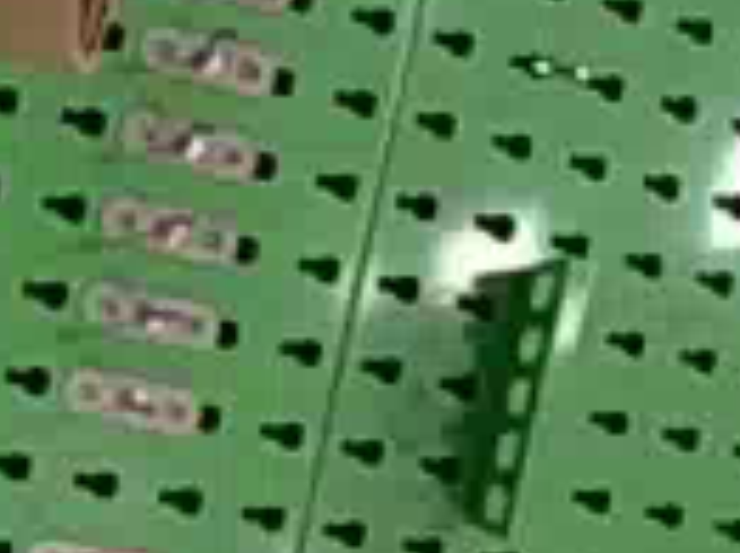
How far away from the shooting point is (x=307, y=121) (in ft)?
2.401

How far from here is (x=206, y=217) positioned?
0.711 meters

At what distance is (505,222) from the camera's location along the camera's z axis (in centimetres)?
76.3

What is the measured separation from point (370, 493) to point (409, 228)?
0.160 meters

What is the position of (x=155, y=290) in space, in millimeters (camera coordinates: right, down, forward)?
(-124, 9, 700)

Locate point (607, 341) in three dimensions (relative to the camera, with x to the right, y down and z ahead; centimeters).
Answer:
(14.6, 4.2, 76.8)

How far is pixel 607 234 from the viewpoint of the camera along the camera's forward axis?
0.767m

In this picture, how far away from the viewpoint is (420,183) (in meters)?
0.743

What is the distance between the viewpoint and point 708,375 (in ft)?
2.536

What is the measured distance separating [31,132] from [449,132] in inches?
9.74

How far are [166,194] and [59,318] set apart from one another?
0.094 m

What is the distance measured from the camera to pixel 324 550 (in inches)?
27.82

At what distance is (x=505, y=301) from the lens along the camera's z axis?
29.17 inches

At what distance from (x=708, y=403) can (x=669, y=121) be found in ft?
0.582

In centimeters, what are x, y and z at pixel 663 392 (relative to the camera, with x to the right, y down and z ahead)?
(18.1, 7.3, 76.4)

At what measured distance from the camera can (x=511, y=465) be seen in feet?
2.232

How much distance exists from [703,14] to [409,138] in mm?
206

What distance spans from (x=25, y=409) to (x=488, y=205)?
0.299 m
